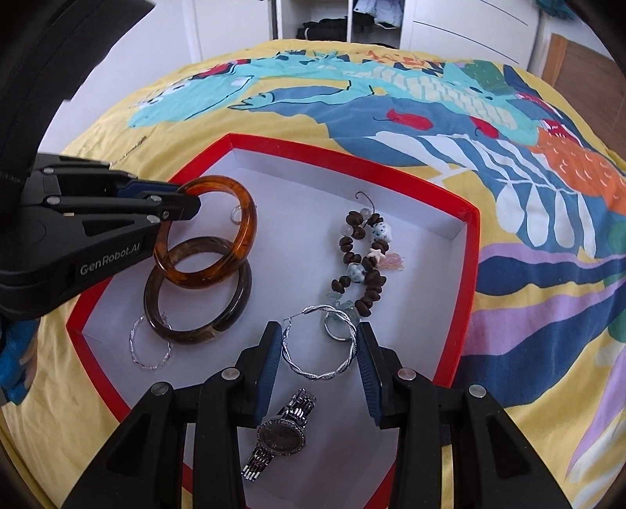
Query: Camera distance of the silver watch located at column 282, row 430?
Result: 9.4 cm
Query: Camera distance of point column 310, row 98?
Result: 28.0 cm
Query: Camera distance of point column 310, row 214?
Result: 16.8 cm
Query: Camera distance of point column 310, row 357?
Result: 12.1 cm
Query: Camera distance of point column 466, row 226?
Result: 13.1 cm
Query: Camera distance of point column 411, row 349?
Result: 11.7 cm
